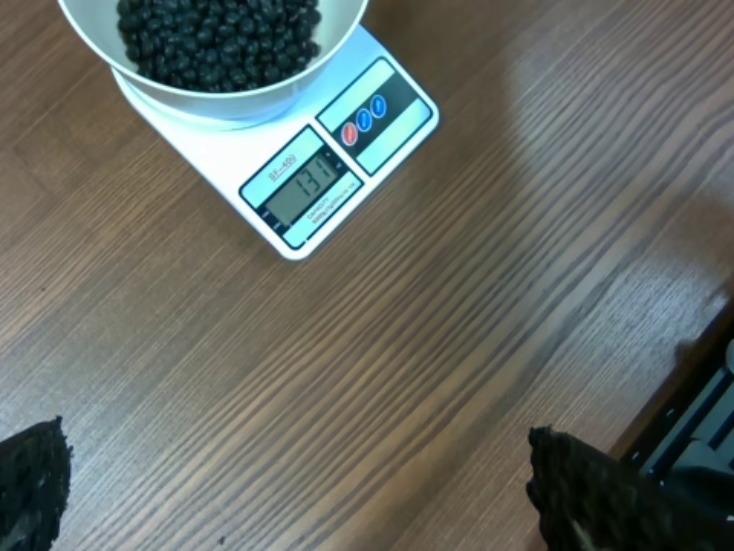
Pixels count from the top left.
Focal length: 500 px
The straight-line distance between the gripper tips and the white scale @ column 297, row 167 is 25.6 centimeters.
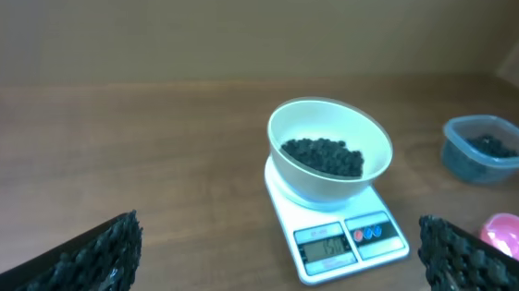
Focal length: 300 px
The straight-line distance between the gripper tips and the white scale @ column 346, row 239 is 30.8 centimeters.
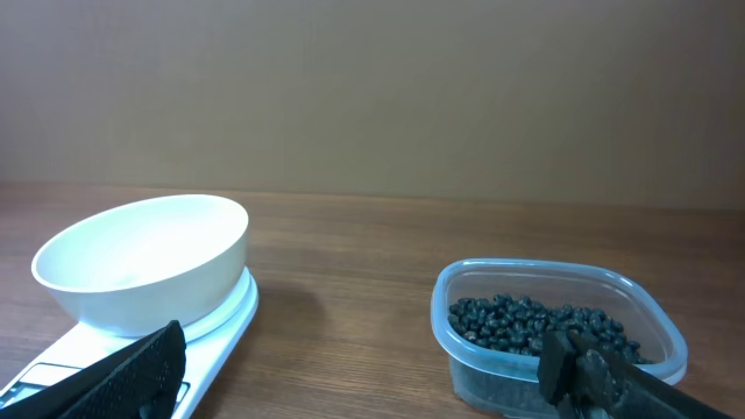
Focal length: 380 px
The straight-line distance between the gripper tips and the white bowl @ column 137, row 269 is 37.1 centimeters.
